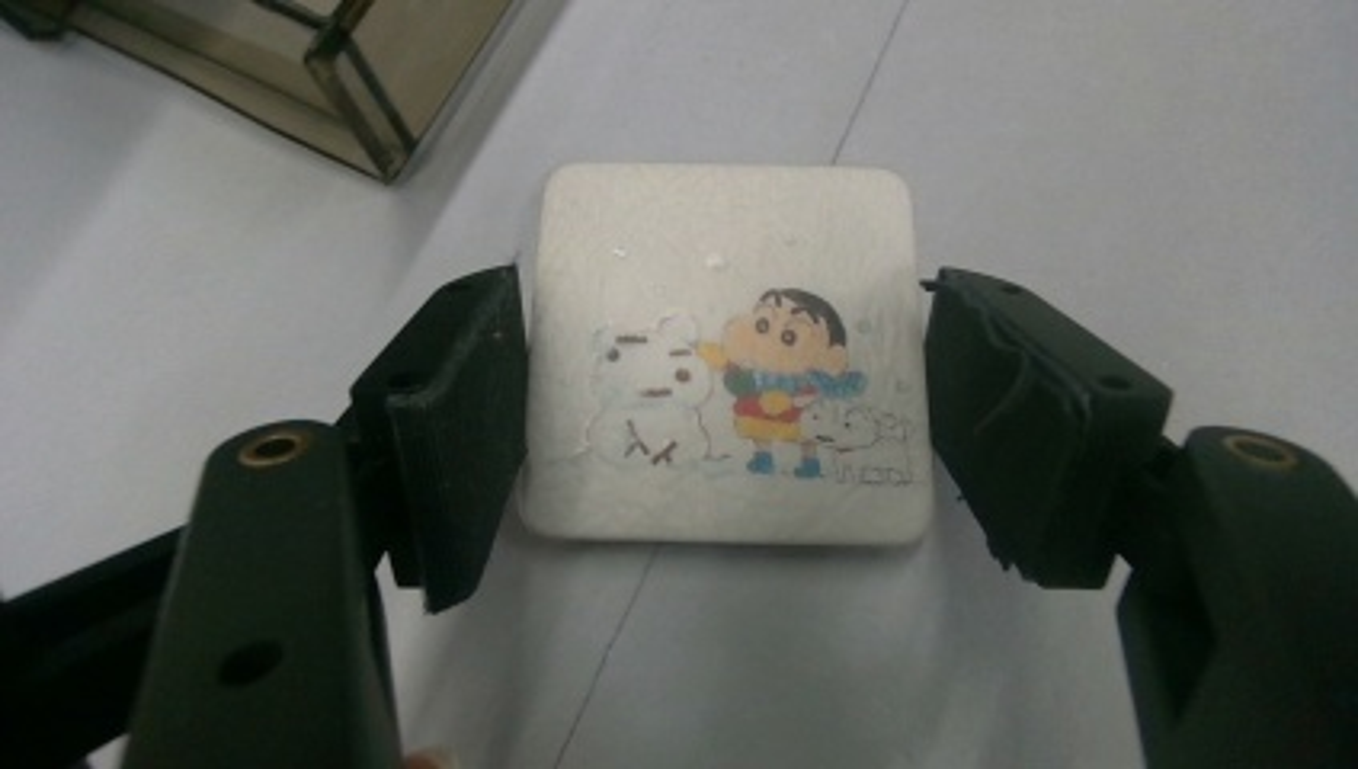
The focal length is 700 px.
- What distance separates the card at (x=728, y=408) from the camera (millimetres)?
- 89 mm
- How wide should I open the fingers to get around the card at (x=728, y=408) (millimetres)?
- 51 mm
